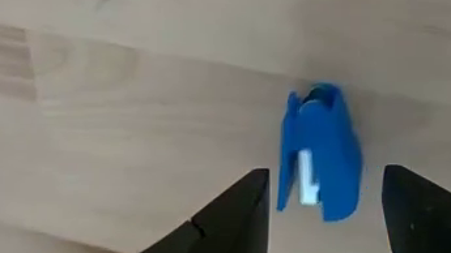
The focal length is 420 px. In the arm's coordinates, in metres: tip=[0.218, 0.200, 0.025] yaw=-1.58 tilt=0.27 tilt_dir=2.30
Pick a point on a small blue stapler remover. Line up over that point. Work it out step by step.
Small blue stapler remover: pixel (320, 158)
Spot straight below the gripper: (329, 161)
Gap right in the picture ≈ -0.002 m
Gap up in the picture ≈ 0.000 m
Picture right, in the arm's axes = (cos(yaw), sin(yaw)) = (cos(-1.58), sin(-1.58)) = (-0.009, -1.000)
Picture up, in the arm's axes = (-sin(yaw), cos(yaw)) = (1.000, -0.009)
Move = gap right × picture right + gap up × picture up = -0.002 × (-0.009, -1.000) + 0.000 × (1.000, -0.009) = (0.000, 0.002) m
Goal = tip + move = (0.218, 0.200) + (0.000, 0.002) = (0.218, 0.202) m
Distance to move = √(0.000² + 0.002²) = 0.002 m
Already lined up (within 0.02 m)? 0.002 < 0.02, so yes
